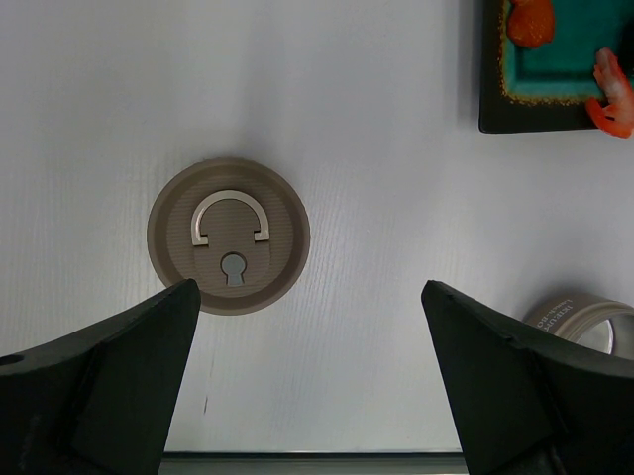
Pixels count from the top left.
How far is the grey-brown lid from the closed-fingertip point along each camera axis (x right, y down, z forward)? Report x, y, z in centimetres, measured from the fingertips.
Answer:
[-6.2, -2.9, 12.7]
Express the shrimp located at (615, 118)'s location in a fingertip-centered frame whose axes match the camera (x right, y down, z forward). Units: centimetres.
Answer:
[23.7, -11.7, 15.3]
